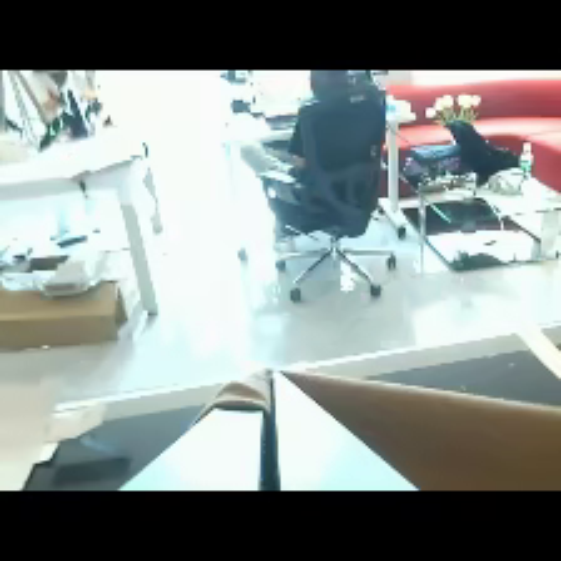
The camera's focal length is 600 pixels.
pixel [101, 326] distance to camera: 2.84 m.
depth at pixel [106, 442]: 1.09 m.
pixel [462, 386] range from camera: 1.07 m.
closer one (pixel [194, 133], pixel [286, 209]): Pixel [286, 209].
